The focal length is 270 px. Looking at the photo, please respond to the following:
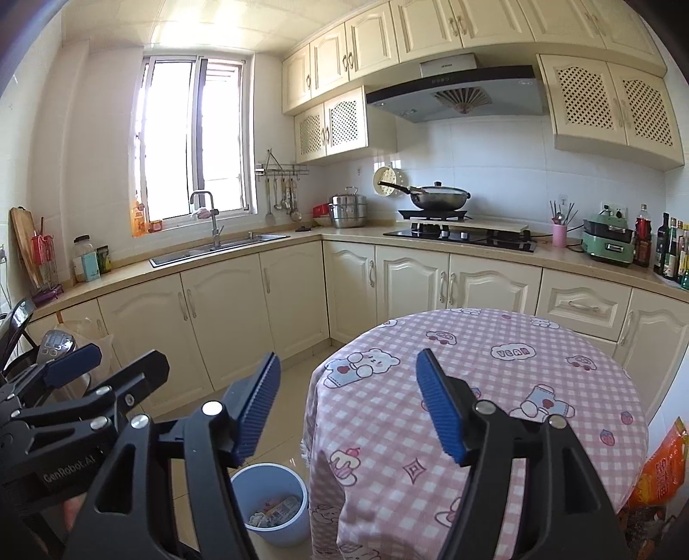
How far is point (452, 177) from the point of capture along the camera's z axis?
1453mm

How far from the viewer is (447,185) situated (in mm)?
1489

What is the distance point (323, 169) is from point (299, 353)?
1528 millimetres

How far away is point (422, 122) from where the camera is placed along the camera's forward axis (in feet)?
4.78

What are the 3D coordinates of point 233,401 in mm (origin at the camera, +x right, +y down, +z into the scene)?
(-41, 41, 84)

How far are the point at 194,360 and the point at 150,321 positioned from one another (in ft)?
1.01

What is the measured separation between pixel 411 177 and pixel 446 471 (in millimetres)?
1747

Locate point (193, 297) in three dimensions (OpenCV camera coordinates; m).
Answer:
(-0.702, 0.040, 1.070)

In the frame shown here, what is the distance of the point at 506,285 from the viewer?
89.8cm

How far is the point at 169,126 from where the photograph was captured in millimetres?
1261

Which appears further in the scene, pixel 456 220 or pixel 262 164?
pixel 262 164

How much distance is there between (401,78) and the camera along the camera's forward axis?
1175mm

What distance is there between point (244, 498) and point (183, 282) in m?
0.91

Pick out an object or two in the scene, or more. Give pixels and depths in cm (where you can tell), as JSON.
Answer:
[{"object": "orange bag", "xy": [661, 470]}, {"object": "table", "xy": [495, 388], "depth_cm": 33.0}]

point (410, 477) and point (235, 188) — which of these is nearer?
point (410, 477)

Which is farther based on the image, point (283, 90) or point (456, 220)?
point (283, 90)

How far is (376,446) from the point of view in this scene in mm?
263

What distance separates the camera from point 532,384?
12.56 inches
